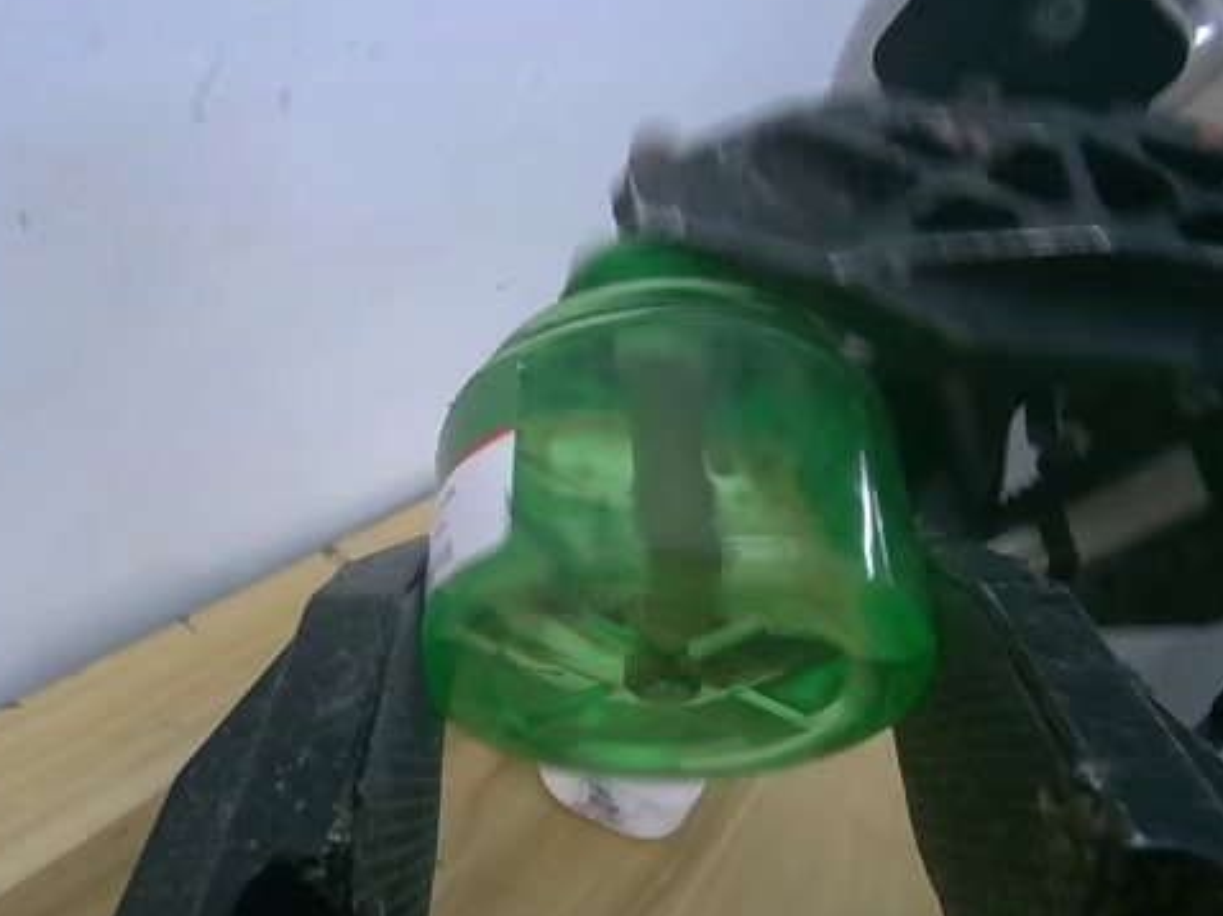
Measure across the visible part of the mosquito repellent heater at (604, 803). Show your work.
Actual size ~ 4.5 cm
Edge pixels: (556, 799), (688, 812)
Size in the image = sqrt((688 - 556)**2 + (812 - 799)**2) = 133 px
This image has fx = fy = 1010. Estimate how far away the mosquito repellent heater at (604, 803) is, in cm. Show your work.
Depth = focal length * actual size / size in the image = 1010 * 4.5 / 133 = 34.2 cm
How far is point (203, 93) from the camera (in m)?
0.299
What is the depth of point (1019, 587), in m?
0.077
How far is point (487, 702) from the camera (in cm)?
8.4
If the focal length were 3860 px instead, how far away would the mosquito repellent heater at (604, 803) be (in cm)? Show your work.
Depth = focal length * actual size / size in the image = 3860 * 4.5 / 133 = 130.6 cm
